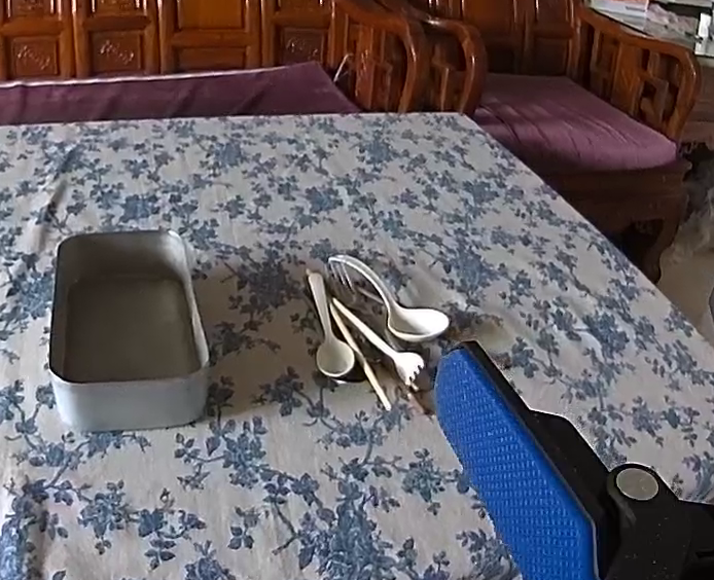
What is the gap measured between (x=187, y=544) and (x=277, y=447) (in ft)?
0.355

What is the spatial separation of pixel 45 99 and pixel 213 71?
1.437 ft

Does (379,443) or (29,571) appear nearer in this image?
(29,571)

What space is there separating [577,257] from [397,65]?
26.31 inches

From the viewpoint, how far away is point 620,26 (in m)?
1.619

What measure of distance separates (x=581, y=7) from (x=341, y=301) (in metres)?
1.586

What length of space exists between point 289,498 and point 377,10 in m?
1.154

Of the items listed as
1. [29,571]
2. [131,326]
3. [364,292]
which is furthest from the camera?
[364,292]

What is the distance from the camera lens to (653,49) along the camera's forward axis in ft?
4.860

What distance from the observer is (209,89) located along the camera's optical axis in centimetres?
138.0

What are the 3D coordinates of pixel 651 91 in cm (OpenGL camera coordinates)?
(83.8, 48.4, -154.8)

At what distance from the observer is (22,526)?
36.4cm

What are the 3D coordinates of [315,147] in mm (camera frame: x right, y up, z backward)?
(-60, 211, -928)

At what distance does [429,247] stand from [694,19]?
1728 mm

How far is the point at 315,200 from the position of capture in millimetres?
795

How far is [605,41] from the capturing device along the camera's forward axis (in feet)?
5.503

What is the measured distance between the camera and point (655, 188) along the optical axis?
4.711ft

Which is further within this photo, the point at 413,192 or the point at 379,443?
the point at 413,192

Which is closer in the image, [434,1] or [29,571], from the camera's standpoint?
[29,571]

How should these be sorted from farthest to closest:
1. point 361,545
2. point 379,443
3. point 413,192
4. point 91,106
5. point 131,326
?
point 91,106 → point 413,192 → point 131,326 → point 379,443 → point 361,545

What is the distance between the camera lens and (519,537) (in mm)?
97

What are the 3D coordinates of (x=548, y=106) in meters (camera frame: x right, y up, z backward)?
(0.496, 0.426, -1.486)

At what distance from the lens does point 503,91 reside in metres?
1.564
